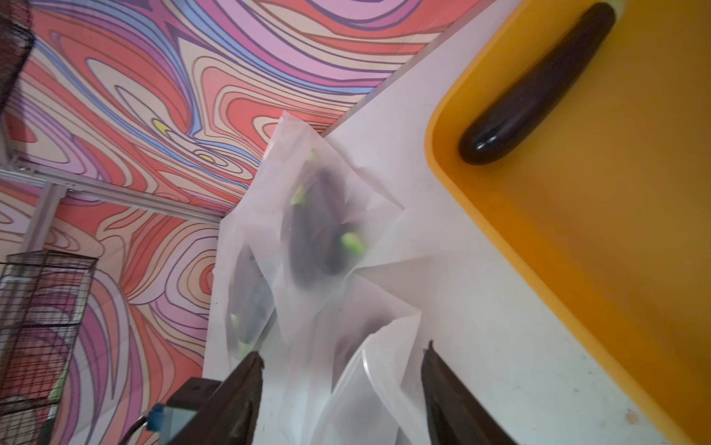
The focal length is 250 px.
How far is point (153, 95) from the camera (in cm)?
44.2
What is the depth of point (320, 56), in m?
0.388
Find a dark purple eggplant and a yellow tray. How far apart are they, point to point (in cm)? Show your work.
Dark purple eggplant: at (514, 115), depth: about 21.8 cm
Yellow tray: at (591, 206), depth: about 19.3 cm
Difference across the image: about 8.7 cm
Depth difference = 21.8 - 19.3 = 2.5 cm
Straight-line distance = sqrt(difference across the image^2 + depth difference^2) = sqrt(8.7^2 + 2.5^2) = 9.1 cm
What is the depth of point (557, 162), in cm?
21.3
